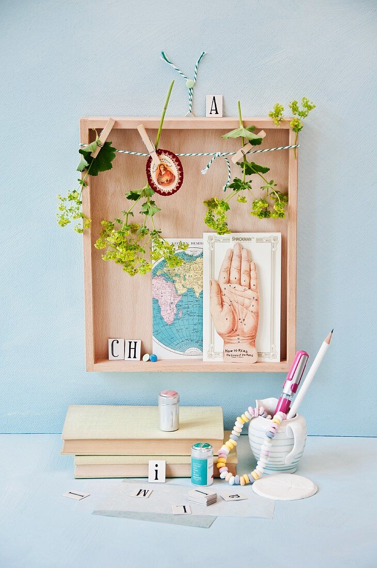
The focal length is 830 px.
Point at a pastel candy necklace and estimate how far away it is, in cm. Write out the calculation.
Location: (263, 448)
Edges: (229, 483), (266, 412)
Size in pixels = √((266 − 229)² + (483 − 412)²) = 80 px
True size ≈ 9.8 cm
Depth = focal length × true size / size in pixels = 830 × 9.8 / 80 = 101.7 cm
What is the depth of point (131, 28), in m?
1.11
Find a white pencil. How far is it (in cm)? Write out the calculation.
Location: (310, 376)
Edges: (290, 416), (332, 329)
Size in pixels = √((332 − 290)² + (416 − 329)²) = 97 px
True size ≈ 12.0 cm
Depth = focal length × true size / size in pixels = 830 × 12.0 / 97 = 102.7 cm
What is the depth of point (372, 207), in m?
1.13
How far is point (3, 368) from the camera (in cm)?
115.8
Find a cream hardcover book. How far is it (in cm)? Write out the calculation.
Location: (141, 464)
Edges: (75, 467), (236, 461)
Size in pixels = √((236 − 75)² + (467 − 461)²) = 161 px
True size ≈ 19.9 cm
Depth = focal length × true size / size in pixels = 830 × 19.9 / 161 = 102.6 cm
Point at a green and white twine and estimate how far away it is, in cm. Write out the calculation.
Location: (212, 158)
Edges: (79, 145), (297, 146)
Size in pixels = √((297 − 79)² + (146 − 145)²) = 218 px
True size ≈ 28.7 cm
Depth = focal length × true size / size in pixels = 830 × 28.7 / 218 = 109.3 cm
